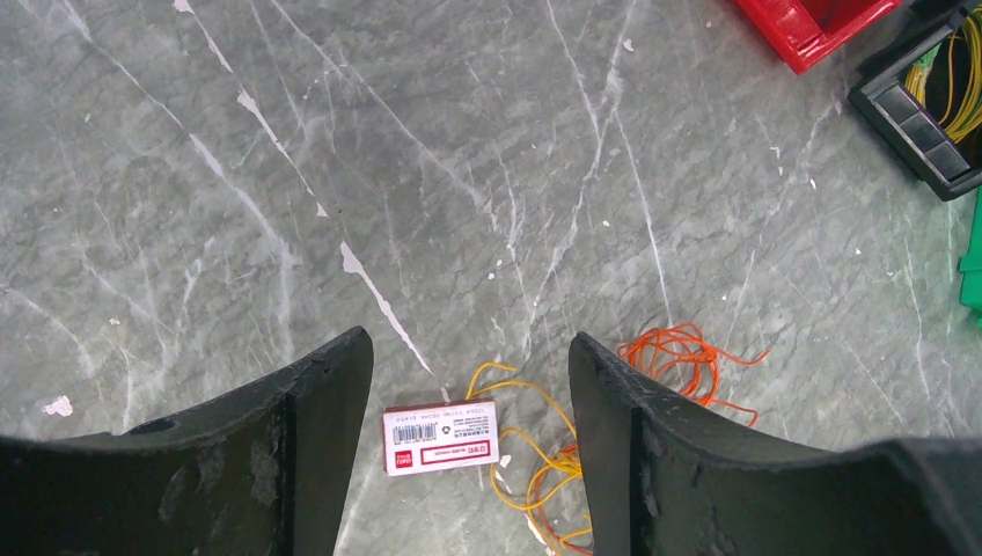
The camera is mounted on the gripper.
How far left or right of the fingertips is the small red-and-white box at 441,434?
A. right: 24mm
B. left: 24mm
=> B
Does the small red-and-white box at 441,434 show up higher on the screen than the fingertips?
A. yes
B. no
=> B
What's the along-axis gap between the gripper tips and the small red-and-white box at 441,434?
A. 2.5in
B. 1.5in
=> B
